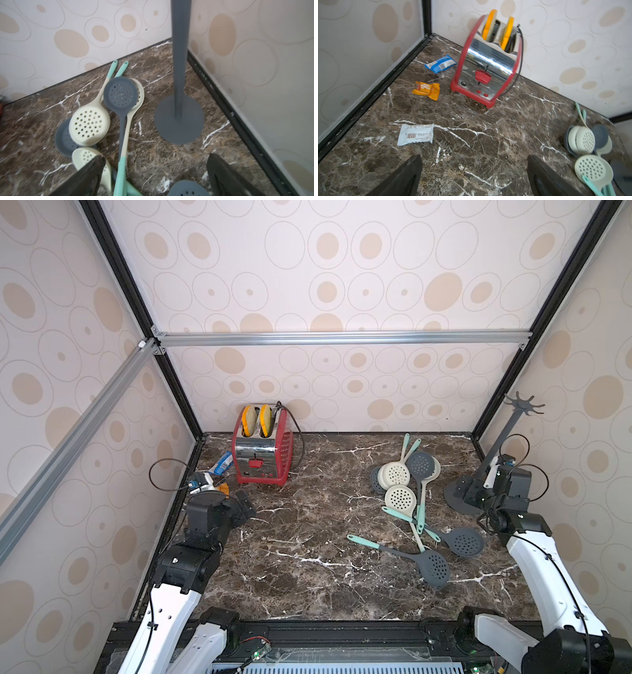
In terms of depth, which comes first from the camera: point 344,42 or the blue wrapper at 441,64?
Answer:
Point 344,42
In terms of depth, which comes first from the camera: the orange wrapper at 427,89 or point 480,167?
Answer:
Point 480,167
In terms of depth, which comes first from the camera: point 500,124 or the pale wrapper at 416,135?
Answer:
The pale wrapper at 416,135
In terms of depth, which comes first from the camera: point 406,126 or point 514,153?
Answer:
Point 406,126
